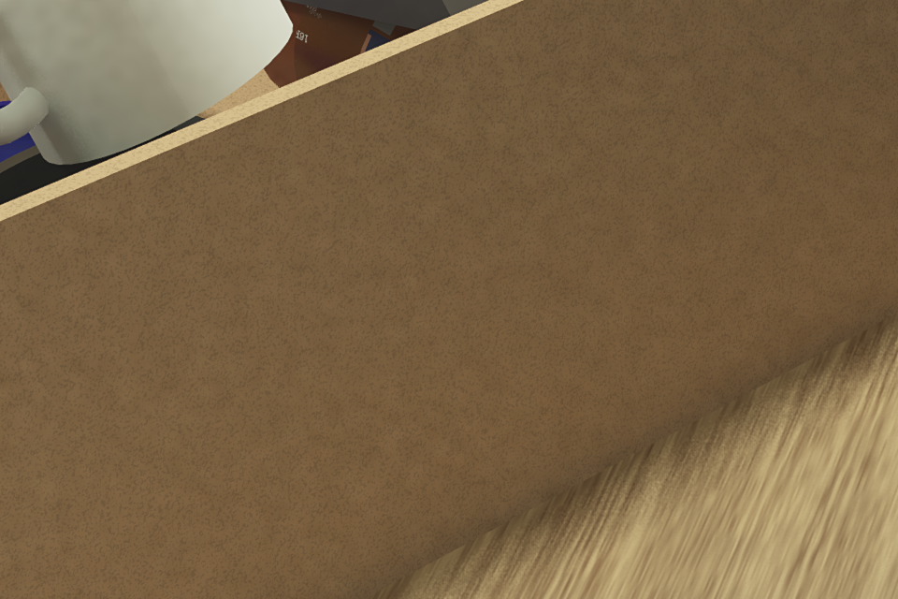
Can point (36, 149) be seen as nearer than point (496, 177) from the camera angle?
No

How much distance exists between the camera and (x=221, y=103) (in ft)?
4.204

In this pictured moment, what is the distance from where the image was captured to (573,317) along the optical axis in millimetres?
1042

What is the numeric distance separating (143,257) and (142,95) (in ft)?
0.385

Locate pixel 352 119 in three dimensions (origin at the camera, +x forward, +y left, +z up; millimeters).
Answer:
(945, 26, 48)

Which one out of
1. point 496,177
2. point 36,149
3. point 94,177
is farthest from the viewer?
point 36,149

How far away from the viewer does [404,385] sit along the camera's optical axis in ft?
3.285

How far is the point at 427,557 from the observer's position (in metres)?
1.038

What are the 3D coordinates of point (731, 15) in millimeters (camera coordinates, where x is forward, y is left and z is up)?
(1038, -82, 83)

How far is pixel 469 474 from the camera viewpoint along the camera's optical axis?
3.400 ft

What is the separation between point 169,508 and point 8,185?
0.501ft

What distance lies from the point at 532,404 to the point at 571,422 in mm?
21

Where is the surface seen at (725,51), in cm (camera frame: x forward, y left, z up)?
(104.3, -8.1, 7.3)

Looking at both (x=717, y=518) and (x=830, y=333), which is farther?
(x=830, y=333)

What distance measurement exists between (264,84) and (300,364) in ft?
1.116

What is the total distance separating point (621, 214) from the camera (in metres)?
1.039

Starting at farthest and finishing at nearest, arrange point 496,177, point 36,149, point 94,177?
point 36,149
point 496,177
point 94,177

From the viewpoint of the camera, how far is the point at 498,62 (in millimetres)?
976

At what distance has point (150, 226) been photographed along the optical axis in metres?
0.909

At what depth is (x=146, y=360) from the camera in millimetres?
926

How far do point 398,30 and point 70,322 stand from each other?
0.259 metres

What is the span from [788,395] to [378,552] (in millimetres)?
163

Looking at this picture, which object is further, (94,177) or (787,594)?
(787,594)
